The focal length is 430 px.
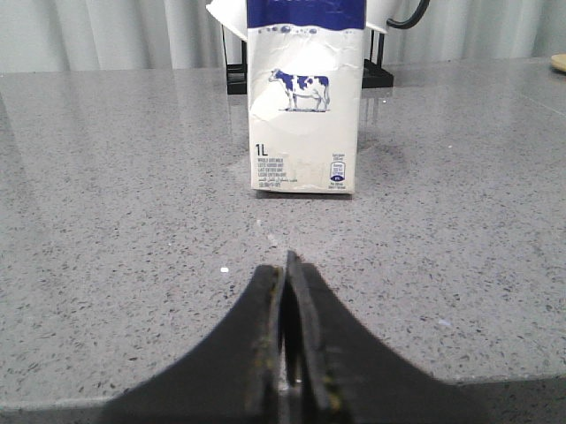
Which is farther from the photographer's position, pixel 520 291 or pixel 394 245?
pixel 394 245

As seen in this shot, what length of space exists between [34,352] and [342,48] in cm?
22.5

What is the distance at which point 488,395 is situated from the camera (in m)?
0.17

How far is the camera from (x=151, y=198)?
317 mm

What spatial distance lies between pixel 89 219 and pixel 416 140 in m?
0.29

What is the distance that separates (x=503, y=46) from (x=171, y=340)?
2.595 ft

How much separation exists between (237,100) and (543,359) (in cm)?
44.4

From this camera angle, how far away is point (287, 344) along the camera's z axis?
0.358 feet

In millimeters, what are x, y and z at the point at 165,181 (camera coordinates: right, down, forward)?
(-93, -9, 341)

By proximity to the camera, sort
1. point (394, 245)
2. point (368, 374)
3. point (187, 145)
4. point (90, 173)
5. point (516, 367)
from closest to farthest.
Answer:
point (368, 374)
point (516, 367)
point (394, 245)
point (90, 173)
point (187, 145)

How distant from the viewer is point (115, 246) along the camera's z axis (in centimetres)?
26.1

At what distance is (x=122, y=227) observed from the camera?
281mm

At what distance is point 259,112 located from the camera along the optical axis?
0.28 meters

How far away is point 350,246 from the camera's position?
0.26 metres

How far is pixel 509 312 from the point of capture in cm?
20.5

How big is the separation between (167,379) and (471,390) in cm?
15.0

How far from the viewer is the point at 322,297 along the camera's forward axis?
0.10 meters

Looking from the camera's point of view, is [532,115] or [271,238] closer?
[271,238]

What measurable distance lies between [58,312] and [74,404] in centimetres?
5.9

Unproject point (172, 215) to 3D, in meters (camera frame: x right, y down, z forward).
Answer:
(-0.075, 0.016, 0.293)

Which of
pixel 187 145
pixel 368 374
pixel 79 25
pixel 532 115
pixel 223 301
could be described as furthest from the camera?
pixel 79 25

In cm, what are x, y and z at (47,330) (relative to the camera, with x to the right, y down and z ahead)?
(-10.9, 6.4, 20.2)

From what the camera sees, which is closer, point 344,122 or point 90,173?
point 344,122
